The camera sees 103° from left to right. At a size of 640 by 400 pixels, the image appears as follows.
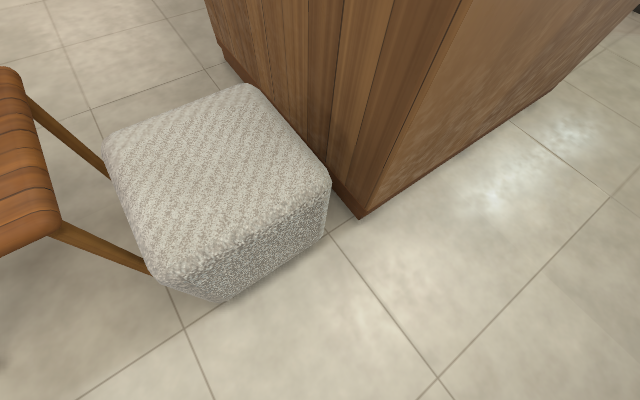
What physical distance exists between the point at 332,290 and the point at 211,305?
428 millimetres

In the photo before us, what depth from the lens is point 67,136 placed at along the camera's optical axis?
0.826 meters

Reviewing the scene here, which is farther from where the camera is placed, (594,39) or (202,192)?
(594,39)

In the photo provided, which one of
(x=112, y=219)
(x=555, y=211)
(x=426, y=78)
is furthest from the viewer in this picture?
(x=555, y=211)

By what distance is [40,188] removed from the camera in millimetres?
510

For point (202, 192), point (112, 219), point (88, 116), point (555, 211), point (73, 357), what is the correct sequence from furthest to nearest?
point (88, 116)
point (555, 211)
point (112, 219)
point (73, 357)
point (202, 192)

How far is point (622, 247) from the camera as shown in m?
1.075

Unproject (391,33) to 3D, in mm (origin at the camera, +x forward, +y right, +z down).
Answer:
(475, 133, -309)

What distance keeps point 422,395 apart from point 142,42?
7.322 feet

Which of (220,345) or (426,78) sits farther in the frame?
(220,345)

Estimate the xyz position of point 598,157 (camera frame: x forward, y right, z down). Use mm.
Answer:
(1304, 1419, -217)

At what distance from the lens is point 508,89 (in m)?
0.821

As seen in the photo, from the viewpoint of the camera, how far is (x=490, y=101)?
2.628 ft

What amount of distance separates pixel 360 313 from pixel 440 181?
69.9cm

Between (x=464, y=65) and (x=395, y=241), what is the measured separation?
695 millimetres

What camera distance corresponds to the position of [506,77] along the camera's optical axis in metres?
0.709

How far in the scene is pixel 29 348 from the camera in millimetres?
808

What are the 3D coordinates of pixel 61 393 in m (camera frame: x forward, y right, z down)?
(0.760, -0.768, 0.575)

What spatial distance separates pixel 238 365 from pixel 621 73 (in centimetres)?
271.4

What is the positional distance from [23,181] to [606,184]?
208.7 cm

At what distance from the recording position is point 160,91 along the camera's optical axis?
1.366 metres

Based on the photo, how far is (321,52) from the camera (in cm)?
68.2
